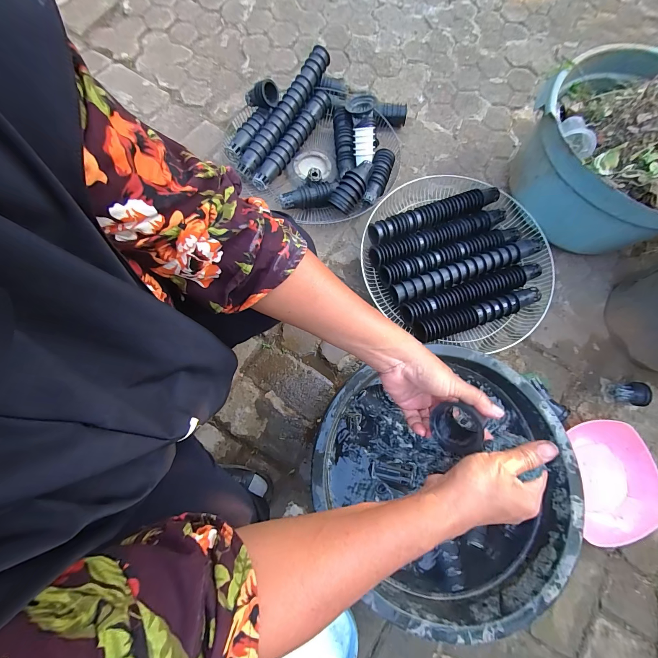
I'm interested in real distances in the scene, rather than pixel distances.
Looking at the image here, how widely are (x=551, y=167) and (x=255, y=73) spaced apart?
84.0cm

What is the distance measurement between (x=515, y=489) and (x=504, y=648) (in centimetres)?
60.4

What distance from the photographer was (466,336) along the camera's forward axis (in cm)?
68.3

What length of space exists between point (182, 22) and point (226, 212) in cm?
115.6

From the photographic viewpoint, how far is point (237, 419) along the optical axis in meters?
0.642

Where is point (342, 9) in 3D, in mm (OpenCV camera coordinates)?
(41, -997, 924)

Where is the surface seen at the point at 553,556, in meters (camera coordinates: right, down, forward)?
(0.342, 0.348, 0.452)

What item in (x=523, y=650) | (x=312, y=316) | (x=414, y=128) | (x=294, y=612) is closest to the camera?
(x=294, y=612)

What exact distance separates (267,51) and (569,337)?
1175 millimetres

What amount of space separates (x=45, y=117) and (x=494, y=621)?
0.694 meters

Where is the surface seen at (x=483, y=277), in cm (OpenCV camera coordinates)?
(35.5, -11.9, 68.3)

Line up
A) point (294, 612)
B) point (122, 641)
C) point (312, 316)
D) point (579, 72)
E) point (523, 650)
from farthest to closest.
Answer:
point (579, 72) > point (523, 650) > point (312, 316) > point (294, 612) > point (122, 641)

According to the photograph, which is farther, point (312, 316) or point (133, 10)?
point (133, 10)

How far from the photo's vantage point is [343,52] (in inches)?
35.11

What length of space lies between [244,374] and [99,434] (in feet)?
1.570

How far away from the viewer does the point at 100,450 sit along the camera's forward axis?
191 millimetres

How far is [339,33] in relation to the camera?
901 mm

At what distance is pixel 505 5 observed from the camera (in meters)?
0.933

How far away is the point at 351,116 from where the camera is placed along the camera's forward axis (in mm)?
766

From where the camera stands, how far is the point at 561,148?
58.8cm

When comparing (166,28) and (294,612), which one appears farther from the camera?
(166,28)

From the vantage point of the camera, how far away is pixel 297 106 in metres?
0.762

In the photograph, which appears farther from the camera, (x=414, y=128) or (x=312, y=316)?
(x=414, y=128)
